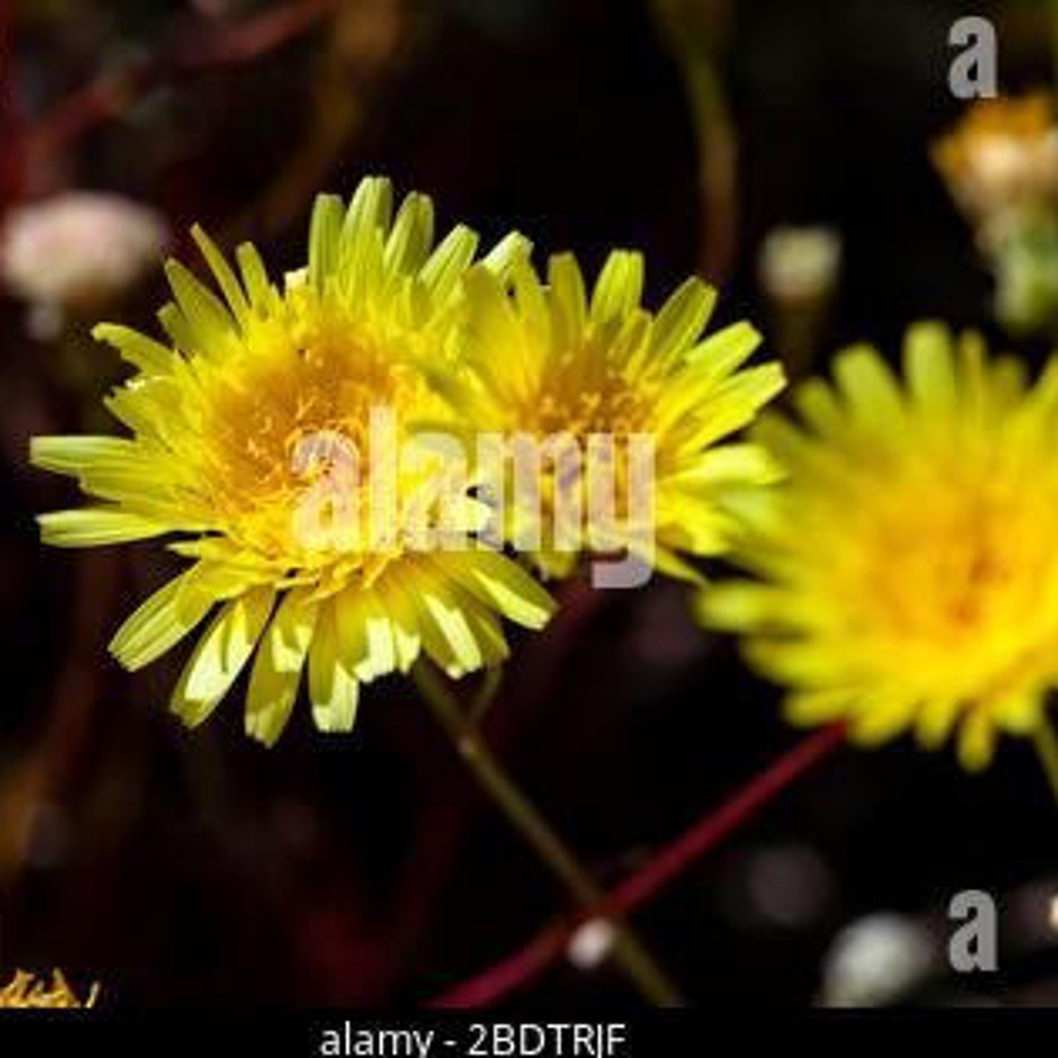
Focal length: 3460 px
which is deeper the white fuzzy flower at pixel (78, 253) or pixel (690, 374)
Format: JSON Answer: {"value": "white fuzzy flower at pixel (78, 253)"}
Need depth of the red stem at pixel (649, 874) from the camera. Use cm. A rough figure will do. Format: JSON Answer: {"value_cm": 22}
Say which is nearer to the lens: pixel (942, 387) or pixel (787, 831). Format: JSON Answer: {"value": "pixel (942, 387)"}
